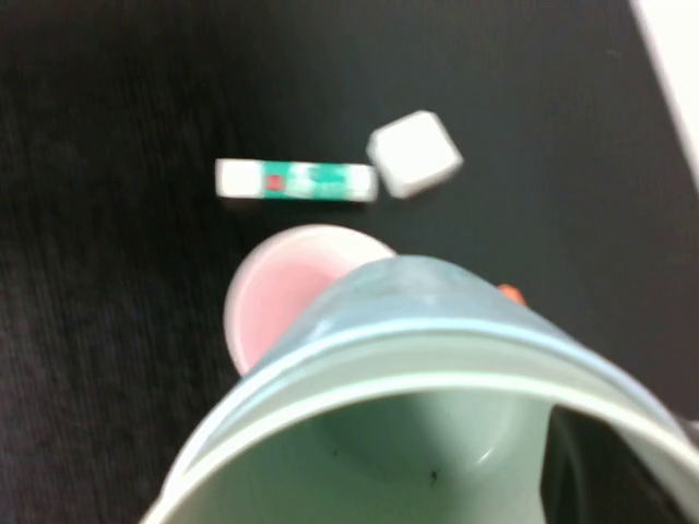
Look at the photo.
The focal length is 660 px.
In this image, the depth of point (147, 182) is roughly 14.6 inches.
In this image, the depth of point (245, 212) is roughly 14.7 inches.
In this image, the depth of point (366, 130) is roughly 15.5 inches.
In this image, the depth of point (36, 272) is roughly 13.9 inches.
